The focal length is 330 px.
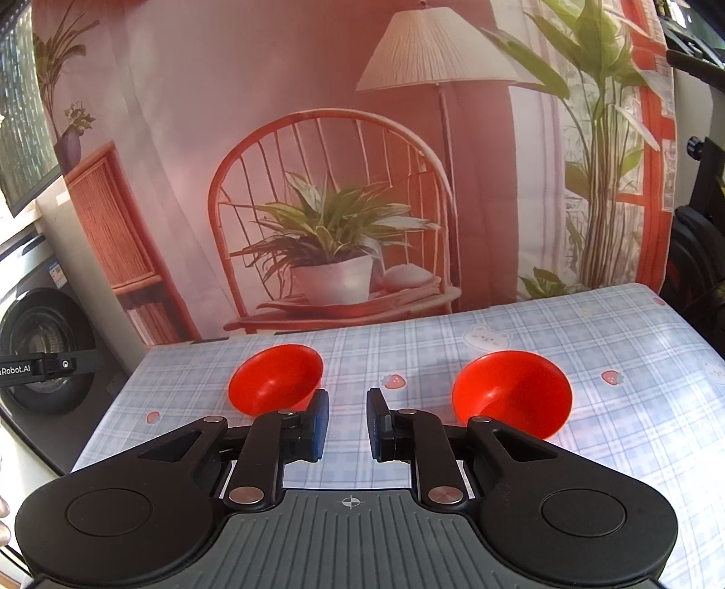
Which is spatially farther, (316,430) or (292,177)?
(292,177)

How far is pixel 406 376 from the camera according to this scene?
0.397 meters

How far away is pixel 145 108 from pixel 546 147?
2.117 feet

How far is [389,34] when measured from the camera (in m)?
0.339

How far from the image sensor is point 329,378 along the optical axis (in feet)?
1.395

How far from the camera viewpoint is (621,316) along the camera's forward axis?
364 mm

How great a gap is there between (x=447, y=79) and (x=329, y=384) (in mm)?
446

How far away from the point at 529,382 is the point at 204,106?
570mm

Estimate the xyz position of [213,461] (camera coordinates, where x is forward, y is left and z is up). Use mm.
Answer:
(74, 33, -36)

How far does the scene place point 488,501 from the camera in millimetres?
52

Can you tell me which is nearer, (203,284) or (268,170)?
(268,170)

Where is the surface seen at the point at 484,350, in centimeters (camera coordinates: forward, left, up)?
(39.6, -17.0, -4.1)

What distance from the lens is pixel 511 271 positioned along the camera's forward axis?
550 millimetres

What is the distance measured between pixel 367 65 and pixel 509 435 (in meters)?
0.476

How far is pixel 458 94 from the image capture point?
384 mm

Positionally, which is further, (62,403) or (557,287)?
(62,403)

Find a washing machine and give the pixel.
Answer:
(41,344)

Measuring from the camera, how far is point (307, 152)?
1.489ft
